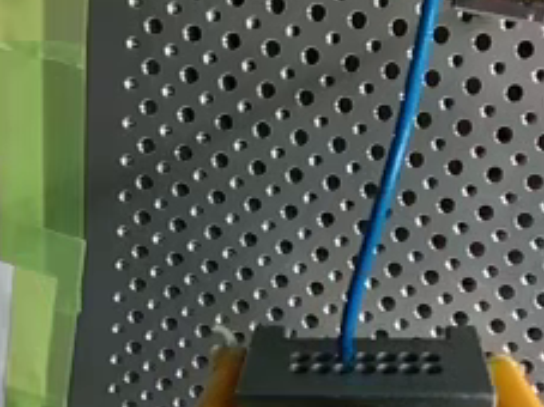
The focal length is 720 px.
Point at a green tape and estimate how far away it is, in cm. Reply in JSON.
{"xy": [39, 10], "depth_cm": 36.3}
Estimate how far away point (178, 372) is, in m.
0.424
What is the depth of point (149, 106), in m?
0.375
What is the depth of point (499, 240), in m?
0.374
